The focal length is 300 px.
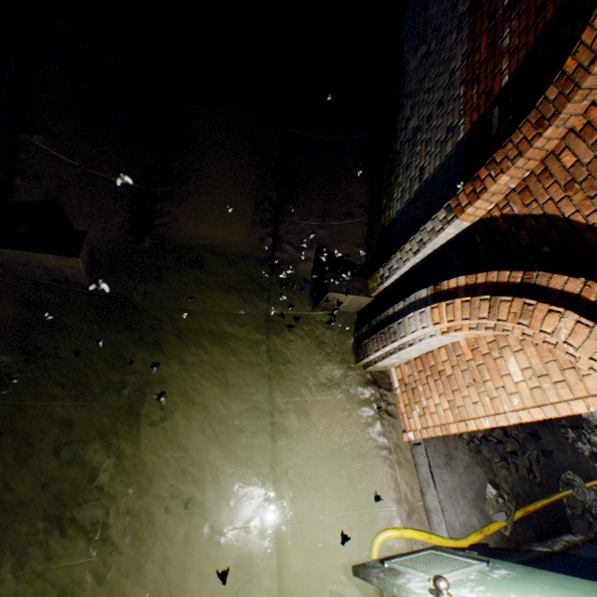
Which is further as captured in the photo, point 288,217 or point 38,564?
point 288,217

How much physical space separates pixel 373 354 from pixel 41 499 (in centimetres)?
353

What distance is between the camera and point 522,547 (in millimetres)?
3729

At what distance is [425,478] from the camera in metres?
3.64

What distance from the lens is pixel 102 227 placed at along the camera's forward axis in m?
3.56

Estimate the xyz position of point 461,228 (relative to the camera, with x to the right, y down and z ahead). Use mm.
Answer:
(1693, -733, 3105)

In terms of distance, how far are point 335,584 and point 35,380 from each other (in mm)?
3593

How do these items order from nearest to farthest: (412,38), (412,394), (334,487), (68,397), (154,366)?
(154,366), (68,397), (334,487), (412,394), (412,38)

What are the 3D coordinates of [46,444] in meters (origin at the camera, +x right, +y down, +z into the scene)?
(-2.29, 1.32, 2.71)

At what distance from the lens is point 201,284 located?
4.11 m

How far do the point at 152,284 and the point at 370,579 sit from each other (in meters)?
3.90

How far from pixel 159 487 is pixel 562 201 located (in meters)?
4.38

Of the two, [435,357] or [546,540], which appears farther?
[546,540]

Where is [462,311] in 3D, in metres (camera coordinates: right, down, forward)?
(1.48, 0.11, 2.70)

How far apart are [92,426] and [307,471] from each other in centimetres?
232

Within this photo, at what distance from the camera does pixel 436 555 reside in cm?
289

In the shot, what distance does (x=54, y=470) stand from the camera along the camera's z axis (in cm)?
266

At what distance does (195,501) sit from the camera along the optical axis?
3039mm

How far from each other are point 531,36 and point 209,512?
544cm

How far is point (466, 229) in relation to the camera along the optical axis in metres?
3.12

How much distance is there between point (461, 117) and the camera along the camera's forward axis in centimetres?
336

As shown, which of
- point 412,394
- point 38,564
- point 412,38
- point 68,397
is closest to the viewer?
point 38,564

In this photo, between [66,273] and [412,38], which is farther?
[412,38]
